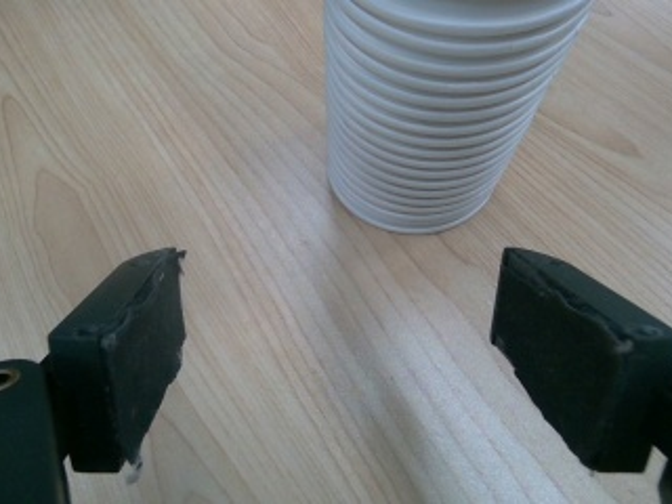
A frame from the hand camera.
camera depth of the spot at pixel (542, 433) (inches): 6.1
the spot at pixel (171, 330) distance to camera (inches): 3.5
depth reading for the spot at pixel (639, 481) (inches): 5.5
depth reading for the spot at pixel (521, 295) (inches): 3.6
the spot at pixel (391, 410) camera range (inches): 6.2
